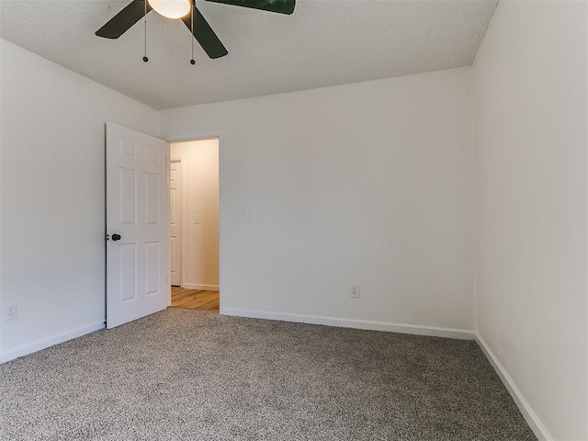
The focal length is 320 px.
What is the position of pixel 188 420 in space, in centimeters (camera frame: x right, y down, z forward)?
(-53, 100, 162)

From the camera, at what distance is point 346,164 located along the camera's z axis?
123 inches

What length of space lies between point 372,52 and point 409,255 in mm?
1746

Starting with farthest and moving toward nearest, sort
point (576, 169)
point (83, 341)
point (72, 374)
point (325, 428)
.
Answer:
point (83, 341) > point (72, 374) > point (325, 428) > point (576, 169)

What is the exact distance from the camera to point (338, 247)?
3148 mm

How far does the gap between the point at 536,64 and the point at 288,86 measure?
216 cm

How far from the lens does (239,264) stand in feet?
11.5

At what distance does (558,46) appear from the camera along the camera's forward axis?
1.29m

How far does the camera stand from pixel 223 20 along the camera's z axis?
215 cm

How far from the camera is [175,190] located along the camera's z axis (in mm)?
5039

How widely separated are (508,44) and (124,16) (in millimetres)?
2162

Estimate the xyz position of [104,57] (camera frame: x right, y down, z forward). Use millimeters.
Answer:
(-1544, -1327, 2629)

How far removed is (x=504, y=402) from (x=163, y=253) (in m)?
3.38

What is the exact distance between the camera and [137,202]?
3.41 meters

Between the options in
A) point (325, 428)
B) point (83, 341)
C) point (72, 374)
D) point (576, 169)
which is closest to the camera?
point (576, 169)

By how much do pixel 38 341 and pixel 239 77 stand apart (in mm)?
2779

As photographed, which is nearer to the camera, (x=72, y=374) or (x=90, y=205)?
(x=72, y=374)

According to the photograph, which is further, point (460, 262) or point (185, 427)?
point (460, 262)

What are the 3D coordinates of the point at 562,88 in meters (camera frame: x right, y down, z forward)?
(1.05, -0.51, 1.26)

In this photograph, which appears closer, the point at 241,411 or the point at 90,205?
the point at 241,411

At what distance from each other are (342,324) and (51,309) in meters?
2.53

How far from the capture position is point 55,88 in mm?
2719

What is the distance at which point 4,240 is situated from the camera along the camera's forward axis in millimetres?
2342
